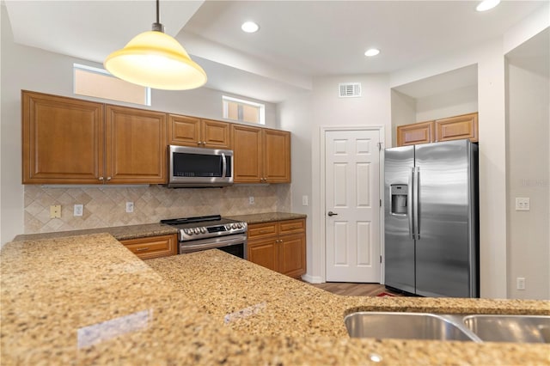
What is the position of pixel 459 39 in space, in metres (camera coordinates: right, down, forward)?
(1.97, -1.53, 2.86)

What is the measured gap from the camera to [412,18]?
2479 millimetres

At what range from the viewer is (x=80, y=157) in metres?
2.49

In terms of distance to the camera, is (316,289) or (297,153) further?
(297,153)

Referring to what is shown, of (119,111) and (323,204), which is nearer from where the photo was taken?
(119,111)

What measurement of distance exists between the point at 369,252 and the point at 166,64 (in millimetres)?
3312

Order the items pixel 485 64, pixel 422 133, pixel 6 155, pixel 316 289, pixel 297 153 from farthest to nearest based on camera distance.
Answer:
pixel 297 153 → pixel 422 133 → pixel 485 64 → pixel 6 155 → pixel 316 289

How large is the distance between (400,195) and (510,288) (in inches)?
54.3

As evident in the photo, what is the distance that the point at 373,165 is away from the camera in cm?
368

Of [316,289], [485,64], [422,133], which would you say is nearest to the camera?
[316,289]

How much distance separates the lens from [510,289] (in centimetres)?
275

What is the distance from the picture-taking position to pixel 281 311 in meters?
0.92

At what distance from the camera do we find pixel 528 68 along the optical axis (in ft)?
9.11

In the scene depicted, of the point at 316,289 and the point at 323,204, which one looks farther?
the point at 323,204

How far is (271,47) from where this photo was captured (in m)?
3.00

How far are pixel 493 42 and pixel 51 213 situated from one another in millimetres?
4824

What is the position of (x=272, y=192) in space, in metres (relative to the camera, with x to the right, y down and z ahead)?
(-0.03, 0.16, 4.33)

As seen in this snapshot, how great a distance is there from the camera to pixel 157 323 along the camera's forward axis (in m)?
0.53

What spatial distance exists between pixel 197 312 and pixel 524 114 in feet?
11.9

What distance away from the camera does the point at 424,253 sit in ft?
9.98

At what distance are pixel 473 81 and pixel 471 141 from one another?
1004 mm

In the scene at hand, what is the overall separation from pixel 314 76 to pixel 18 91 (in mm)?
3308

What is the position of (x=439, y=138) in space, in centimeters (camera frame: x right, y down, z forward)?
(202, -54, 328)
